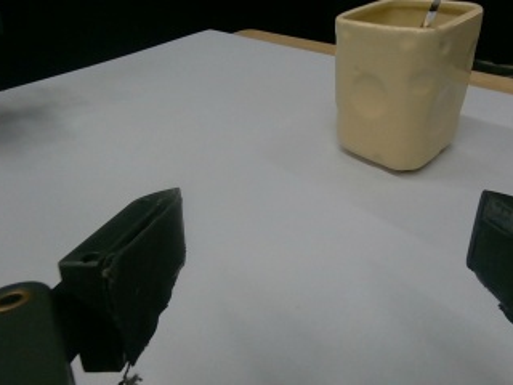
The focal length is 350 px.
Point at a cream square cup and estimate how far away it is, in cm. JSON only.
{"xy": [403, 61], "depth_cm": 22.1}
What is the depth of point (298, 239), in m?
0.233
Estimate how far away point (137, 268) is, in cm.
6.9
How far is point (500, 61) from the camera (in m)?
1.922
